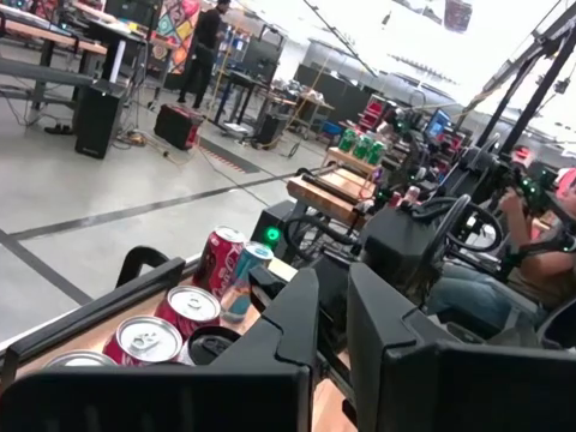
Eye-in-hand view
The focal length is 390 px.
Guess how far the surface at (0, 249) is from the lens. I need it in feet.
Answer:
6.1 ft
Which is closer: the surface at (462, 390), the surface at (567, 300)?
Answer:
the surface at (462, 390)
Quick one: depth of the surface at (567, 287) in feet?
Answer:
5.7 ft
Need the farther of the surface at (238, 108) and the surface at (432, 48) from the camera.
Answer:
the surface at (238, 108)
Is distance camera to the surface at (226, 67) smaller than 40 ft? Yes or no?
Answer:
yes
